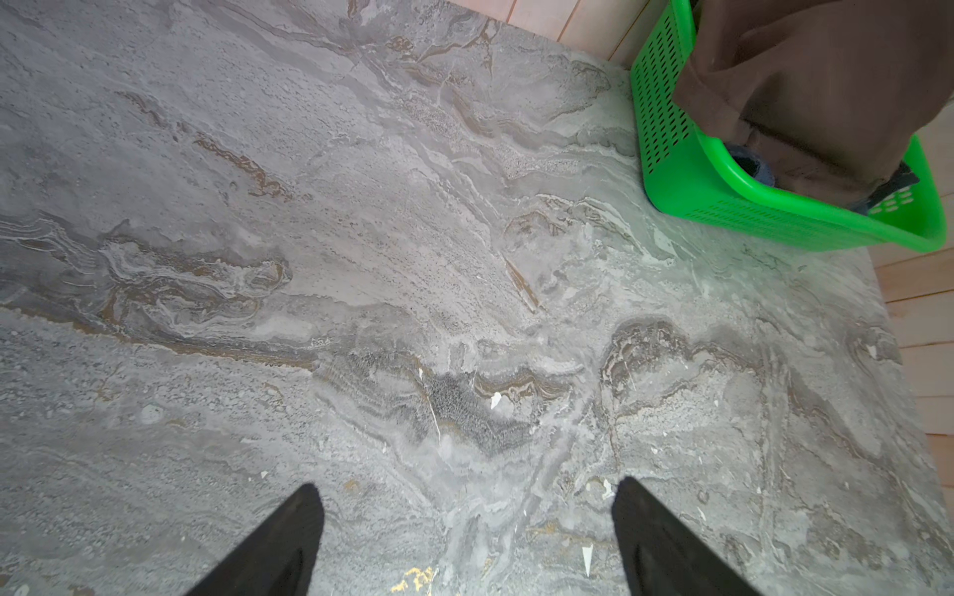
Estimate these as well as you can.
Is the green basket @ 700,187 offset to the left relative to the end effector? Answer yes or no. no
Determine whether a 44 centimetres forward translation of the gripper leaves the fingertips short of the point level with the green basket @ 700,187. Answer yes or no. no
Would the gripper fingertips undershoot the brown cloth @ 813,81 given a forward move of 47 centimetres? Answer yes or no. no
